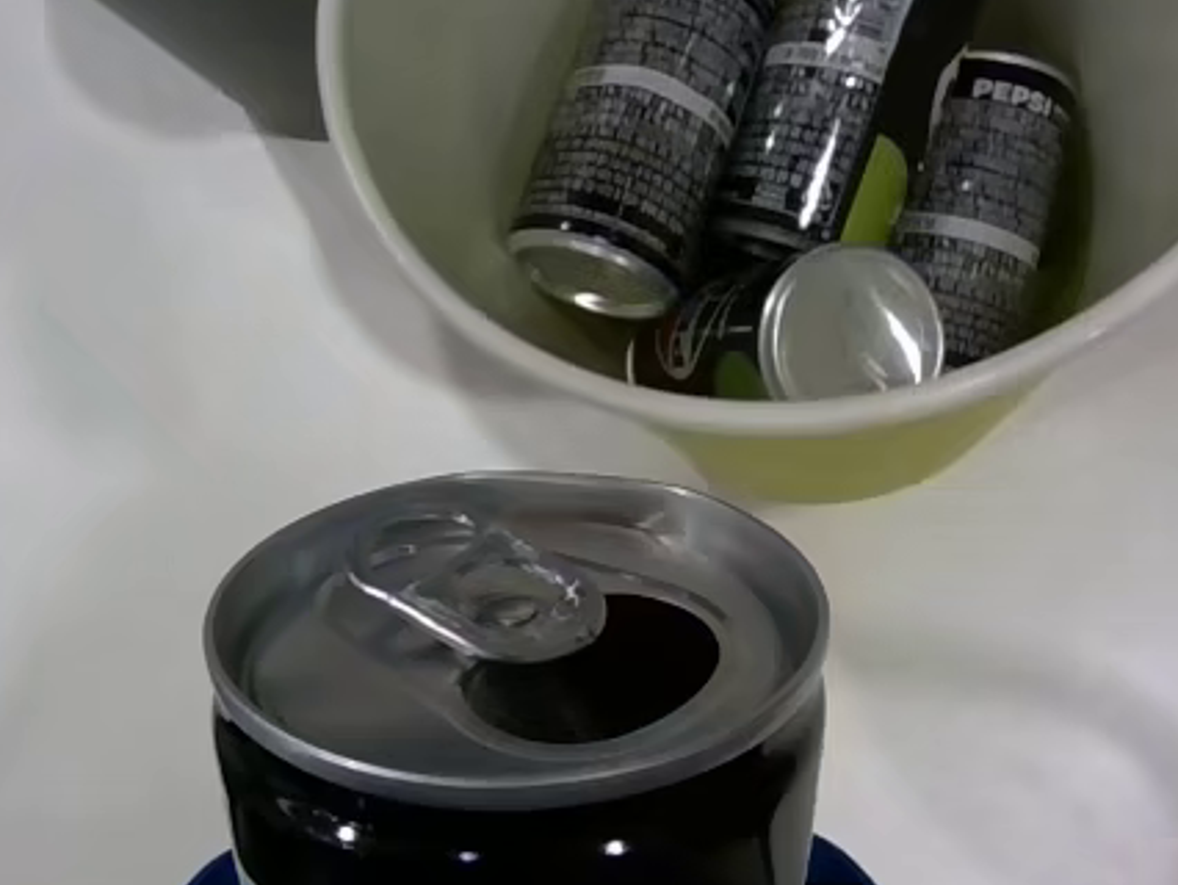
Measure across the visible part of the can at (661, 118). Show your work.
True span ≈ 4.7 cm
Endpoints: (568, 83), (728, 144)
Apparent span = √((728 - 568)² + (144 - 83)²) = 171 px
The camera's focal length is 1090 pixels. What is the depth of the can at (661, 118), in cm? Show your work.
Distance from the camera = focal length · true span / apparent span = 1090 · 4.7 / 171 = 30.0 cm
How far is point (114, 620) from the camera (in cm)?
49.2
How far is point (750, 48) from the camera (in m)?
0.301
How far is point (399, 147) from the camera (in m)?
0.260
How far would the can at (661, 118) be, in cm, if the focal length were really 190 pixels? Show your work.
Distance from the camera = focal length · true span / apparent span = 190 · 4.7 / 171 = 5.2 cm
